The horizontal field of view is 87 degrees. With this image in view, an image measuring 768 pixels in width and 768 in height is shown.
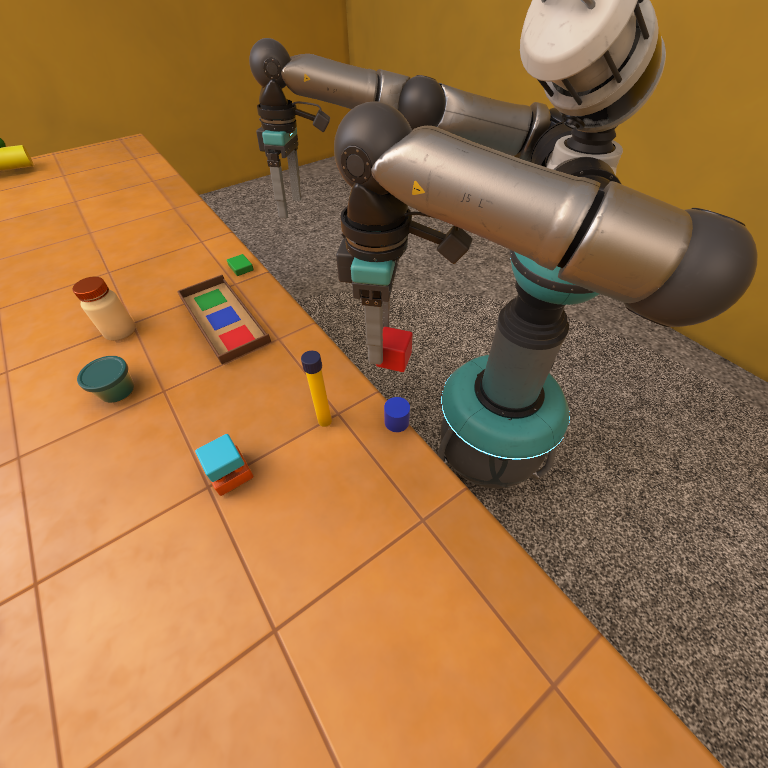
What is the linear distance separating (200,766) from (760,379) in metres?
2.192

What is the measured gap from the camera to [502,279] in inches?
83.83

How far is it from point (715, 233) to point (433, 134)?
213 mm

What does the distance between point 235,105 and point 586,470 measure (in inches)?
117.22

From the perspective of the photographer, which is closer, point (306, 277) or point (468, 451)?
point (468, 451)

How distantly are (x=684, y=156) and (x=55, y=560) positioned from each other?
2.174m

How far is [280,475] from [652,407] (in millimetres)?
1565

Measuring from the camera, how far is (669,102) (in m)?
1.493

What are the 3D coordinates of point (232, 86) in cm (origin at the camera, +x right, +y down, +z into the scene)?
(-96.6, -189.8, 254.5)

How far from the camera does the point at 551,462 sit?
1.189 metres

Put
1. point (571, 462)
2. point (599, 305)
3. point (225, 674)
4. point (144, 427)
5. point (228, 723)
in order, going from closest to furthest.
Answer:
point (228, 723) < point (225, 674) < point (144, 427) < point (571, 462) < point (599, 305)

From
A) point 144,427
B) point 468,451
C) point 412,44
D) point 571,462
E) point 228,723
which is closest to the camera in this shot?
point 228,723

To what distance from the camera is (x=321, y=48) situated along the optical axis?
2704mm

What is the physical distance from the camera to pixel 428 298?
6.680 feet

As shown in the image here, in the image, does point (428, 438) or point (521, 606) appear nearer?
point (521, 606)

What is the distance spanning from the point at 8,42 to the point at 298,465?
9.092ft

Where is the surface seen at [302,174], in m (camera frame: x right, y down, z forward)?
(-0.616, -1.583, 3.015)

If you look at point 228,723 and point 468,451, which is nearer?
point 228,723

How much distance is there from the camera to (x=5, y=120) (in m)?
2.069

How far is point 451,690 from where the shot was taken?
0.422 metres

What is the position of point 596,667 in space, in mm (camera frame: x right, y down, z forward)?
(231, 308, 433)

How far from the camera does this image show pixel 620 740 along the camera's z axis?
0.395 metres

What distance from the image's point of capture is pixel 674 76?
144.7 cm
